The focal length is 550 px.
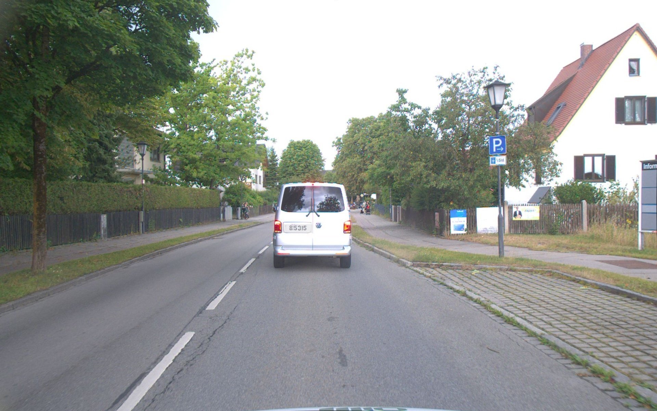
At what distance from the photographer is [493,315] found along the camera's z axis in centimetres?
766

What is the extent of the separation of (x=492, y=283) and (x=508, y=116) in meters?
10.7

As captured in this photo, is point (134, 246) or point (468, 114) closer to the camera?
point (468, 114)

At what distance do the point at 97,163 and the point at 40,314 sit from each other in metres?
18.6

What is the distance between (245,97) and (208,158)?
17.4 feet

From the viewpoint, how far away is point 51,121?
12.7 metres

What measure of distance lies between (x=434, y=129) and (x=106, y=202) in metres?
13.5

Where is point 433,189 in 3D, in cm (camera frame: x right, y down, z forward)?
(425, -51, 2355)

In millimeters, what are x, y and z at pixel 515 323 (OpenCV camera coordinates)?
(2349, 1488, 7143)

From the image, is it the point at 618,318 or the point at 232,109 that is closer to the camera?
the point at 618,318

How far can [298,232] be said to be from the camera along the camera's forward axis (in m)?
12.3

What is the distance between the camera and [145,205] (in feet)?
87.8

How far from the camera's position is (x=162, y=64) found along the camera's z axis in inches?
486

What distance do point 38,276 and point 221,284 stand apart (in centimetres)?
407

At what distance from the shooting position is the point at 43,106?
12.0m

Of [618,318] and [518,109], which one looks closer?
[618,318]

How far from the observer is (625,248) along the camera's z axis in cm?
1494

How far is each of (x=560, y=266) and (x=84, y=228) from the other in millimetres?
16787

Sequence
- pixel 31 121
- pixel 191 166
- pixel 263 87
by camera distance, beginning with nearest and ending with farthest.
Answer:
pixel 31 121 → pixel 191 166 → pixel 263 87

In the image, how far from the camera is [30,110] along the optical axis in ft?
33.9

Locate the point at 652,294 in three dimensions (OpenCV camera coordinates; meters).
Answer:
(4.78, 1.32, 8.31)

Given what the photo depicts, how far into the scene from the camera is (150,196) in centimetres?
2726

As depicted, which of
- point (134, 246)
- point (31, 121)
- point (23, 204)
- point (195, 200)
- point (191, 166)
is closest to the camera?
point (31, 121)
